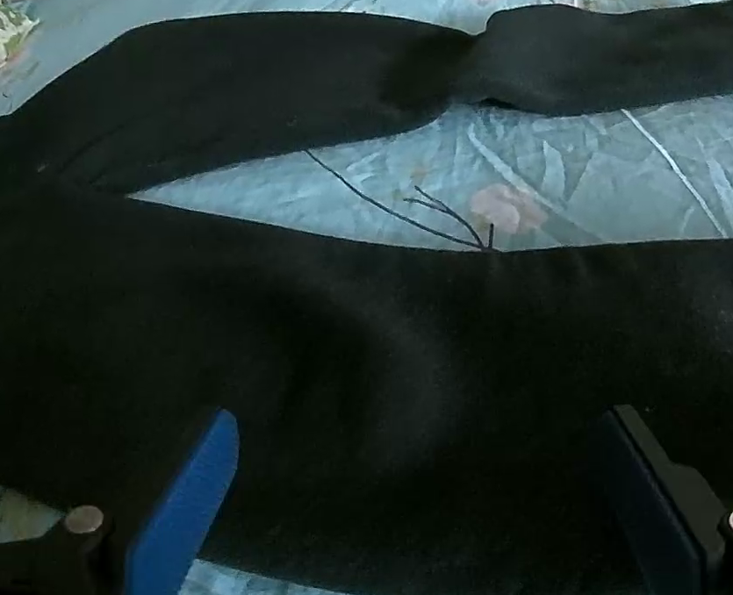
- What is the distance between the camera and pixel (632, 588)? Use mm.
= 103
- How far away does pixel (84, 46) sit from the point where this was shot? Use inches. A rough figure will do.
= 18
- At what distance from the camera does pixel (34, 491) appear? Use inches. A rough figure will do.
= 6
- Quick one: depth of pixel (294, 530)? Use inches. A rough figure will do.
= 5
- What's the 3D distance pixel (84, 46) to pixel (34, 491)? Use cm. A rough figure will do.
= 47
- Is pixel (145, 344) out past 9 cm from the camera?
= Yes
